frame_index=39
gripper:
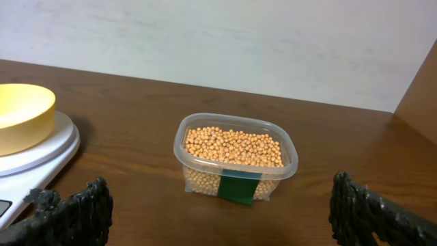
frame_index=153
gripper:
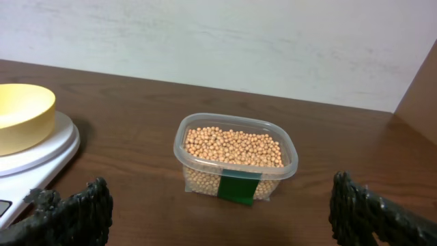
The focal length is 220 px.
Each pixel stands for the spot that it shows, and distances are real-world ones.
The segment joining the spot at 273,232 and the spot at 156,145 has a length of 23 cm.
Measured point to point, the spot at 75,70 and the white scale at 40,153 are 40 cm apart.
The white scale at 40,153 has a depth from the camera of 27 cm.
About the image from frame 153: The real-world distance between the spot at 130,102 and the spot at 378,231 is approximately 50 cm.
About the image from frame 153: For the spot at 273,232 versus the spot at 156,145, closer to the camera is the spot at 273,232.
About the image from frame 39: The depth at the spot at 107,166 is 32 cm.
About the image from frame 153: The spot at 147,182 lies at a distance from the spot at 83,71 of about 45 cm.
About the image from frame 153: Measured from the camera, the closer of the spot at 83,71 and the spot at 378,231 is the spot at 378,231.
